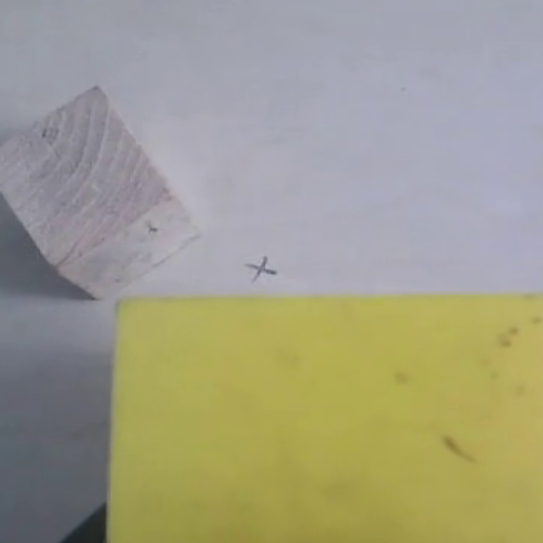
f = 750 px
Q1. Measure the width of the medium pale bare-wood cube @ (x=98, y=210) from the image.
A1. I'd put it at 0.038 m.

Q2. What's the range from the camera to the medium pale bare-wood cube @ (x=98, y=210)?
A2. About 0.207 m from the camera.

